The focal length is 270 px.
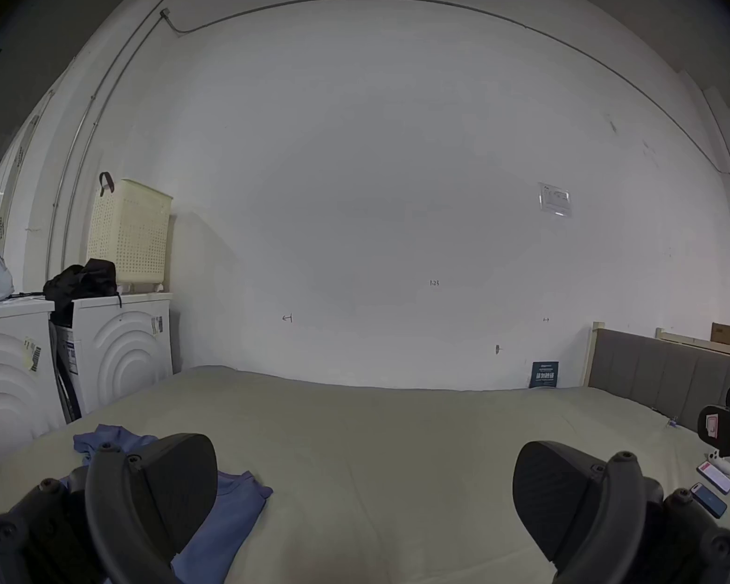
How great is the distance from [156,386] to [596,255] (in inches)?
86.85

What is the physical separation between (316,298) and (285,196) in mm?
502

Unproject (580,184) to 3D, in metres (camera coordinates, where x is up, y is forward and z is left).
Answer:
(0.657, 1.116, -1.224)

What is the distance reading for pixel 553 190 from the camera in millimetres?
1122

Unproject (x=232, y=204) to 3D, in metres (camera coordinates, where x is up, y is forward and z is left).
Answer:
(0.441, 1.161, 0.647)

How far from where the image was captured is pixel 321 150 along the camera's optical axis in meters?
1.149

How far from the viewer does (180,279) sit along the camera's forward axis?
116.8 centimetres

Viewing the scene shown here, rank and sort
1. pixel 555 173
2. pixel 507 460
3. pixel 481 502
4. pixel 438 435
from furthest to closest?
1. pixel 555 173
2. pixel 438 435
3. pixel 507 460
4. pixel 481 502

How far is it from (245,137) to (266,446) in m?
1.396

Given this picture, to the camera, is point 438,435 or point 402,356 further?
point 402,356

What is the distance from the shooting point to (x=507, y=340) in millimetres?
1123

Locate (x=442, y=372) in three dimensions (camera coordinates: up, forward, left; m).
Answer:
(-0.361, 1.125, -0.352)

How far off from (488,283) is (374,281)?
52.5cm

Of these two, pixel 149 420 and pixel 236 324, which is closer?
pixel 149 420

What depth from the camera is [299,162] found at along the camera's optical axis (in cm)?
115.1

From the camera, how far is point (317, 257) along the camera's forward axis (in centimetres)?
114.7

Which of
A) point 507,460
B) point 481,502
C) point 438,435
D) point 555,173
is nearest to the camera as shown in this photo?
point 481,502

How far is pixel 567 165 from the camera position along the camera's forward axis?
1.119 metres

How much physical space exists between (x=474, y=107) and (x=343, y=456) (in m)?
1.640

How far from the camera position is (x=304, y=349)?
114.4cm

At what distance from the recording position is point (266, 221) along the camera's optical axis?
3.789 feet

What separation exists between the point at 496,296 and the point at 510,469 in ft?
2.670
